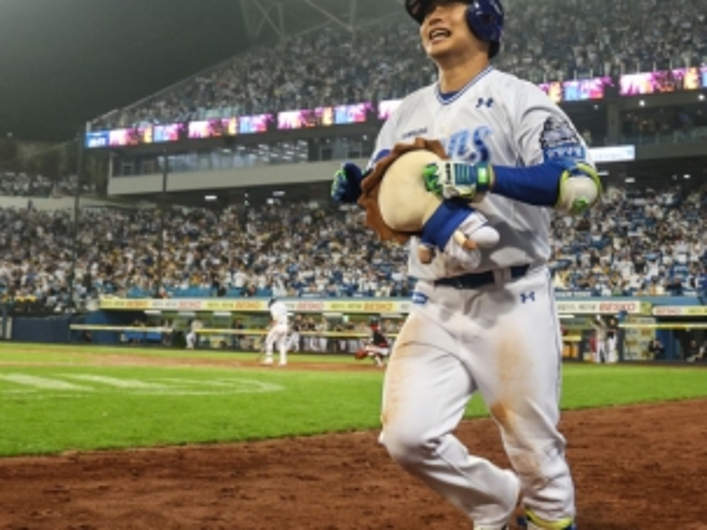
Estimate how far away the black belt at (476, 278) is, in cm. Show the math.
Endpoints: (433, 284), (531, 268)
Physical span: about 39.4 cm
Apparent span = sqrt((531 - 433)^2 + (284 - 268)^2) = 99 px
Focal length: about 940 px
Distance from the camera = focal length * physical span / apparent span = 940 * 39.4 / 99 = 374.1 cm
